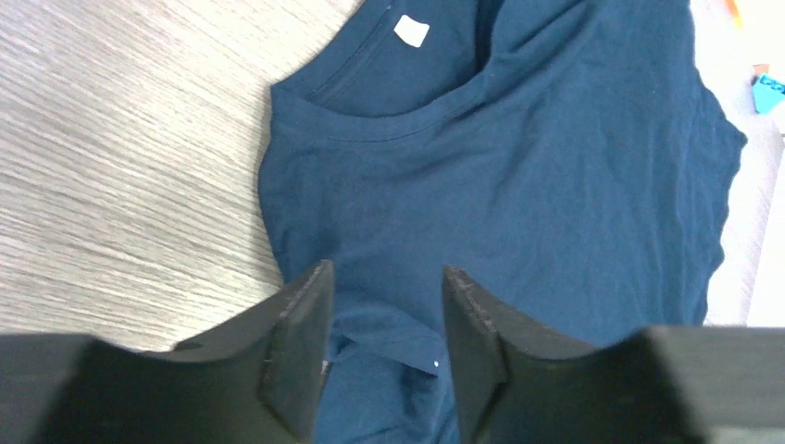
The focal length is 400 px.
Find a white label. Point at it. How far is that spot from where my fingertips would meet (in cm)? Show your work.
Where the fingertips would meet: pixel (383, 272), depth ≈ 14.9 cm
White label: pixel (410, 30), depth ≈ 25.1 cm
Ahead = object depth − fingertip depth = 25.1 − 14.9 = 10.2 cm
Right of the fingertips ≈ 1.5 cm
Down from the fingertips ≈ -14.0 cm
Straight-line distance = √(ahead² + right² + down²) = √(10.2² + 1.5² + (-14.0)²) = 17.4 cm
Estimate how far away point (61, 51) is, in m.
0.16
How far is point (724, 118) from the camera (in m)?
0.55
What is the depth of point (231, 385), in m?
0.06
